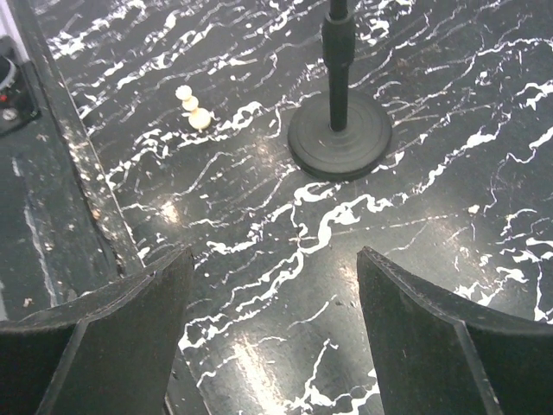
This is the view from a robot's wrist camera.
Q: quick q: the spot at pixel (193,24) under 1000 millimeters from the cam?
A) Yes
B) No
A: A) Yes
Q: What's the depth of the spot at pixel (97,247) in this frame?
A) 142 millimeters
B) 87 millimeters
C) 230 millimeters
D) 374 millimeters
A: D) 374 millimeters
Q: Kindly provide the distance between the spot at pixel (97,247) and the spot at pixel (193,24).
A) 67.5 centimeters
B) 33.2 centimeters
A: B) 33.2 centimeters
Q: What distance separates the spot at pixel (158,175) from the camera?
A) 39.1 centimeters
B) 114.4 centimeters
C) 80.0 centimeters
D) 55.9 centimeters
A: A) 39.1 centimeters
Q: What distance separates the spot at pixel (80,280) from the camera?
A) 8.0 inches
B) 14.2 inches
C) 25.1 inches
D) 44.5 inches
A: B) 14.2 inches
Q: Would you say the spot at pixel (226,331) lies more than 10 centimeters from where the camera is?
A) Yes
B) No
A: A) Yes
